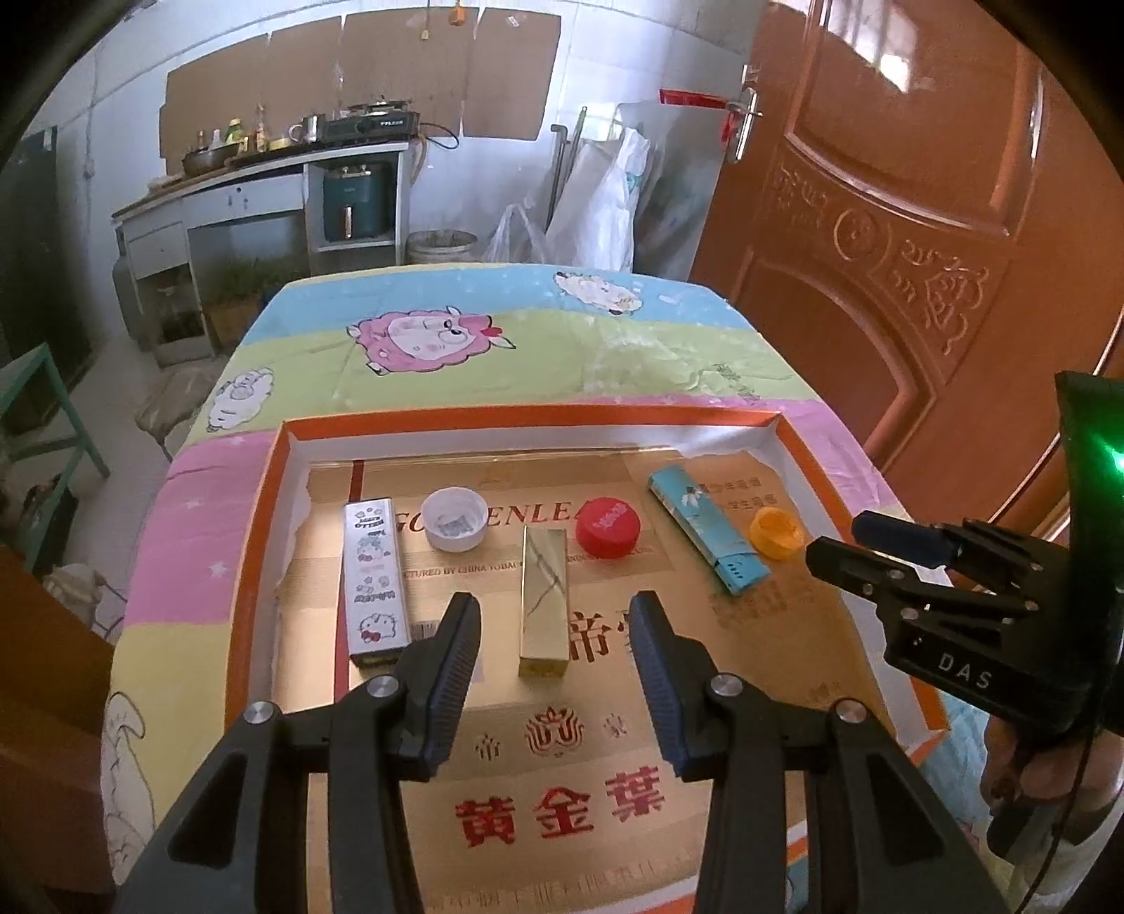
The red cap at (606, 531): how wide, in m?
To grasp the red cap at (606, 531), the gripper must open about 0.030 m.
